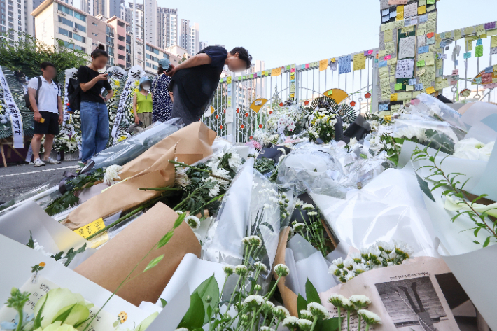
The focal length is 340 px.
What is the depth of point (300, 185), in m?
1.651
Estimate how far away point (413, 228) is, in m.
1.242
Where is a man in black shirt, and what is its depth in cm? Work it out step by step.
Pixel: (202, 79)
Opposite edges: (171, 117), (235, 47)
Apparent size = √((235 − 171)² + (117 − 47)²) = 95 px
Physical size ≈ 85.2 cm
Depth = focal length × physical size / apparent size = 340 × 85.2 / 95 = 304.9 cm
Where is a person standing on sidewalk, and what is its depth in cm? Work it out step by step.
Pixel: (94, 104)
Opposite edges: (85, 163), (99, 45)
Apparent size = √((99 − 85)² + (163 − 45)²) = 119 px
Physical size ≈ 138.6 cm
Depth = focal length × physical size / apparent size = 340 × 138.6 / 119 = 396.0 cm
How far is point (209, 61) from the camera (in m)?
2.939
